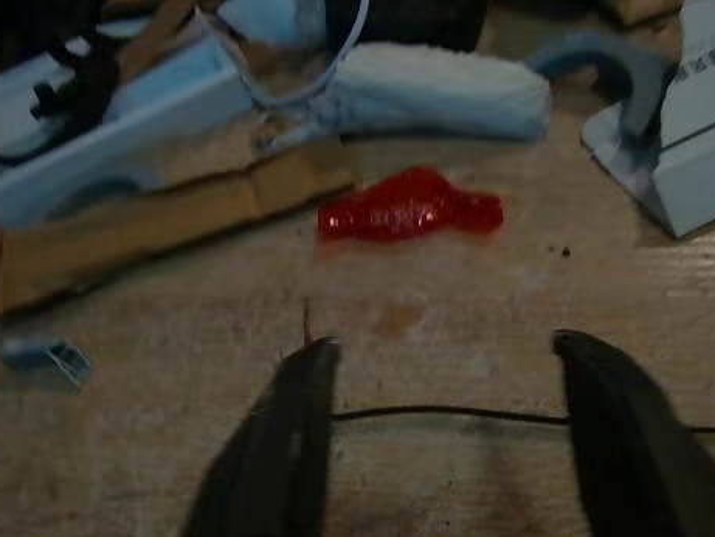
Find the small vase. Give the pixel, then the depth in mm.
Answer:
no small vase visible
Estimate how far from the lens the red scrap is. I need it in mm. Leave out the unit.
Answer:
207
Which of these is closer to the viewer: pixel (284, 267) or pixel (380, 376)?
Answer:
pixel (380, 376)
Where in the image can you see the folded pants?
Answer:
not in the image
camera to pixel (149, 519) longer than camera to pixel (176, 235)?
Answer:
no
